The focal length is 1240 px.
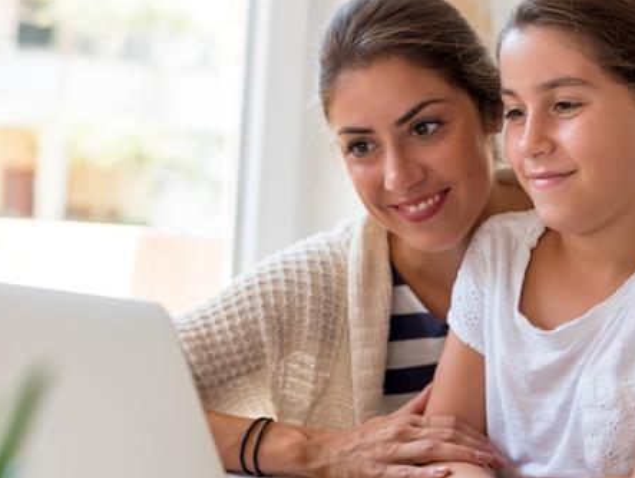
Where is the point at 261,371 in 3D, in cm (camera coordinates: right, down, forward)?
(-7, 17, 159)

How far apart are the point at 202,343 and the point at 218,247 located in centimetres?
69

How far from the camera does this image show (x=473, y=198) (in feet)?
5.01

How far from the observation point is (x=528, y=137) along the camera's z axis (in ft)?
4.13

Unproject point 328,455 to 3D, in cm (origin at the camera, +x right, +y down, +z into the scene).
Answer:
(1, 24, 135)

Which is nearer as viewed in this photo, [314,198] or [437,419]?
[437,419]

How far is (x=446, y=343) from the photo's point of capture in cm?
144

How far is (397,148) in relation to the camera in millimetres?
1489

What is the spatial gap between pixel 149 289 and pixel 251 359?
0.61m

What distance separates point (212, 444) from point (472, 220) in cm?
87

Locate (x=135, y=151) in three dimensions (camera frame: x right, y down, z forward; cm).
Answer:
(-31, -15, 212)

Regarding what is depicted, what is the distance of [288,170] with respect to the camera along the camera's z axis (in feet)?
7.31

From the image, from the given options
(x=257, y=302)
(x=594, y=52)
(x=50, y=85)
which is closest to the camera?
(x=594, y=52)

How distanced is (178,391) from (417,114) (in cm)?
83

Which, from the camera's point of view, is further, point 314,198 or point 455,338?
point 314,198

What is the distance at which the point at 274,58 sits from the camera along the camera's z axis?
221cm

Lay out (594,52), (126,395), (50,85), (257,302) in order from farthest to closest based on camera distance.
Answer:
1. (50,85)
2. (257,302)
3. (594,52)
4. (126,395)

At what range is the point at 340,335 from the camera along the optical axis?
1598 millimetres

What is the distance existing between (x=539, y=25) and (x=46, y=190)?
3.27 ft

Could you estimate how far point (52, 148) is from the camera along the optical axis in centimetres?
202

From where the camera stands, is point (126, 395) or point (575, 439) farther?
point (575, 439)

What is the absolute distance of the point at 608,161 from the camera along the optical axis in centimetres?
125

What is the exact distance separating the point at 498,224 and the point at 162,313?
0.82 m
